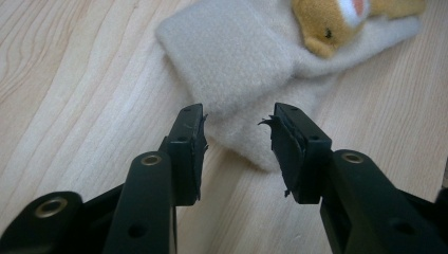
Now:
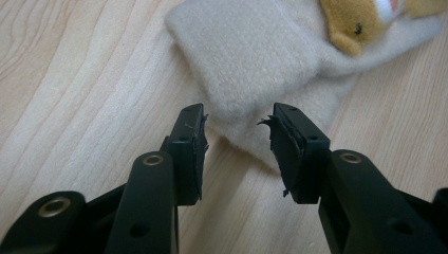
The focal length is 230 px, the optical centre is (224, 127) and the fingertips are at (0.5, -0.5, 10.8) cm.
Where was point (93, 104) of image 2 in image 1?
[93, 111]
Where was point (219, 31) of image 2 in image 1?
[201, 40]
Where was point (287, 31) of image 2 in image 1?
[264, 37]
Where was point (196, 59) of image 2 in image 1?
[181, 67]
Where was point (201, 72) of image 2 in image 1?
[185, 78]
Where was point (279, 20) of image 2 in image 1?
[256, 28]
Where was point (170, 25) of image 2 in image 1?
[159, 38]
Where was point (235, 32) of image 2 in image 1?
[215, 41]
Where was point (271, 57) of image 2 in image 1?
[248, 62]
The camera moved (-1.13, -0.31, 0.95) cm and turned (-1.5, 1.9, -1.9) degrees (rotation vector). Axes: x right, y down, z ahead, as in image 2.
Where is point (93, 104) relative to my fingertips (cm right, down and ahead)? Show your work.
Match in image 1: (93, 111)
Lens distortion: small
Corrected for the turn = (93, 111) rotated by (1.5, -1.9, 1.9) degrees = (83, 100)
Parallax in x = 83 - 93 = -10 px
Pixels from centre = 83 - 224 = -141 px
Depth = (focal length × move right - pixels from centre × move ahead) / parallax = (230 × (-1.13) - (-141) × 0.95) / (-10) = (-259.9 - (-133.95)) / (-10) = -125.95 / (-10) = 12.6 cm
Right of the camera = (x - centre x) × depth / focal length = (93 - 224) × 12.6 / 230 = -7.2 cm
Down from the camera = (y - centre y) × depth / focal length = (104 - 127) × 12.6 / 230 = -1.3 cm
From the fingertips = (right, down, depth) - fingertips = (-7.2, -1.3, 12.6) - (0.5, -0.5, 10.8) = (-7.7, -0.8, 1.8) cm
Would the fingertips close on that exact spot? no
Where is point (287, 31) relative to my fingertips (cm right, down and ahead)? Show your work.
Match in image 1: (264, 37)
Lens distortion: small
Corrected for the turn = (264, 37) rotated by (1.5, -1.9, 1.9) degrees = (260, 32)
Parallax in x = 260 - 287 = -27 px
Pixels from centre = 260 - 224 = 36 px
Depth = (focal length × move right - pixels from centre × move ahead) / parallax = (230 × (-1.13) - 36 × 0.95) / (-27) = (-259.9 - 34.2) / (-27) = -294.1 / (-27) = 10.9 cm
Right of the camera = (x - centre x) × depth / focal length = (287 - 224) × 10.9 / 230 = 3.0 cm
Down from the camera = (y - centre y) × depth / focal length = (31 - 127) × 10.9 / 230 = -4.5 cm
From the fingertips = (right, down, depth) - fingertips = (3.0, -4.5, 10.9) - (0.5, -0.5, 10.8) = (2.5, -4.0, 0.1) cm
Would the fingertips close on that exact spot? no
